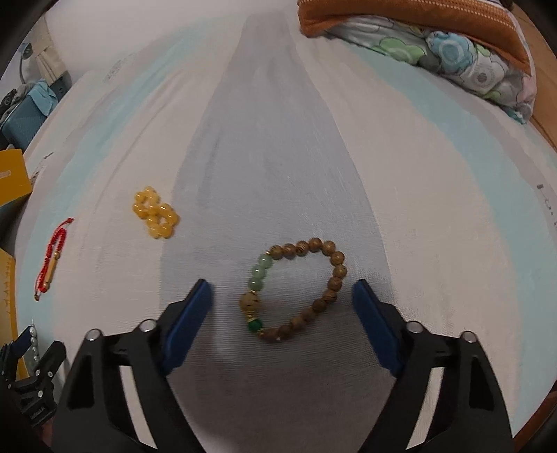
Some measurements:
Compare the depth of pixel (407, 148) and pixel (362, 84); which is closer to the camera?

When pixel (407, 148) and pixel (362, 84) are compared by distance to the camera, the closer is pixel (407, 148).

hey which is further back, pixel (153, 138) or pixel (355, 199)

Comparing how far pixel (153, 138) and pixel (355, 199) are from the camera, the farther is pixel (153, 138).

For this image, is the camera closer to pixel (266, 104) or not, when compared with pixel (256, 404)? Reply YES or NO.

NO

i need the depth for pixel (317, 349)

Relative to the camera, pixel (317, 349) sits at a depth of 10 cm.

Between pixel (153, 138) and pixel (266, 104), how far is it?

The direct distance between pixel (266, 104) and pixel (153, 138) works out to 14 cm.

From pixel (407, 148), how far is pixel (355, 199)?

A straight line from pixel (407, 148) to pixel (355, 199) would be 10 cm long.

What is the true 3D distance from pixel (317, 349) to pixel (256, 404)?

In the real scene, pixel (317, 349) and pixel (256, 404) are separated by 5 cm, point to point.

